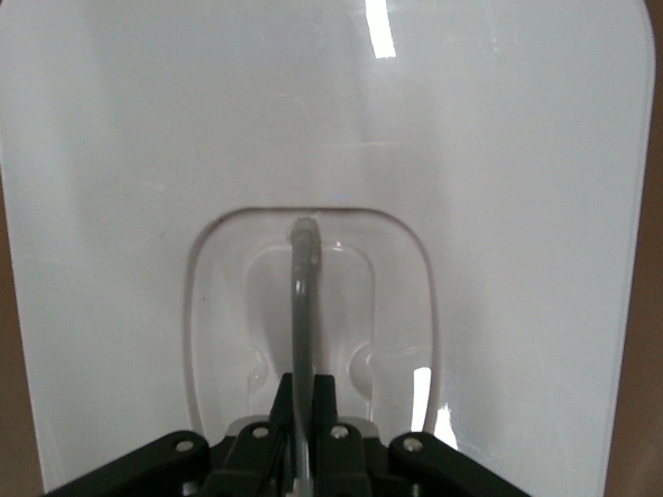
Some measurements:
More than 30 centimetres between the camera and the surface at (x=288, y=375)? Reply YES or NO.
Answer: NO.
More than 30 centimetres between the camera and the surface at (x=541, y=415)? Reply YES or NO.
Answer: NO.
More than 6.9 centimetres between the camera and the surface at (x=580, y=303)? Reply YES or NO.
Answer: YES.
More than 12 centimetres between the camera and the surface at (x=519, y=416)? Reply YES or NO.
Answer: YES.
